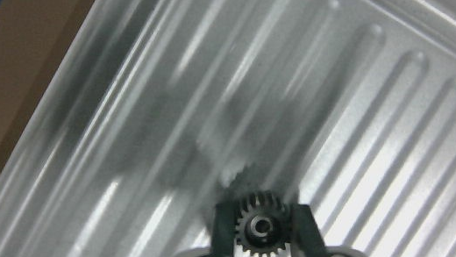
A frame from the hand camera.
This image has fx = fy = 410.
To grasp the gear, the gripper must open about 0.019 m.
